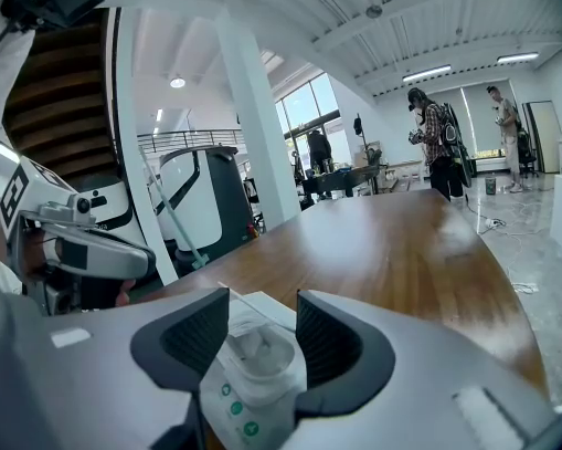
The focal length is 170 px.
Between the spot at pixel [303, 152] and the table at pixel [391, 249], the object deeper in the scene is the spot at pixel [303, 152].
